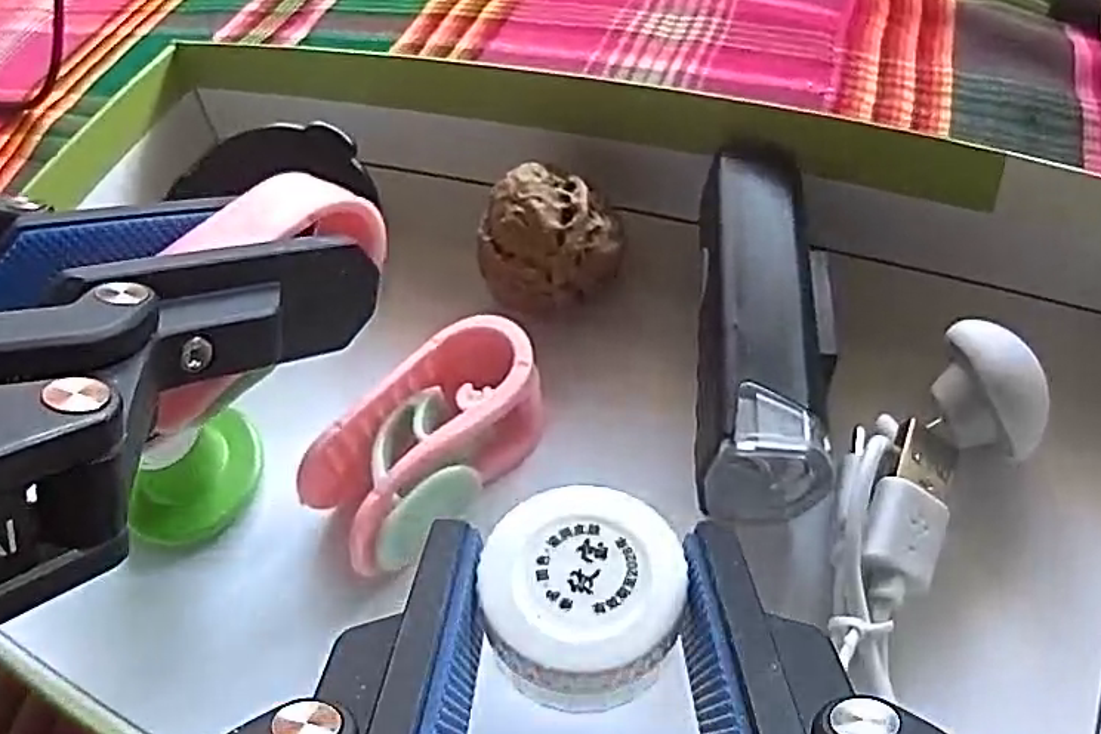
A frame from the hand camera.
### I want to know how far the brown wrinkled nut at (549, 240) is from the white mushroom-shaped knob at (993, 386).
It comes to 8.3 centimeters.

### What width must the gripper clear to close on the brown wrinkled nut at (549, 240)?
2.8 centimeters

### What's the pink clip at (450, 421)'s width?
Roughly 2.6 centimeters.

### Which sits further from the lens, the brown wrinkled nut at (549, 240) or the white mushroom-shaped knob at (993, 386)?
Farther: the brown wrinkled nut

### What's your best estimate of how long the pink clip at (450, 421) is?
4.0 centimeters.

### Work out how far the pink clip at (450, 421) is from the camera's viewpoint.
It's 16.4 centimeters away.

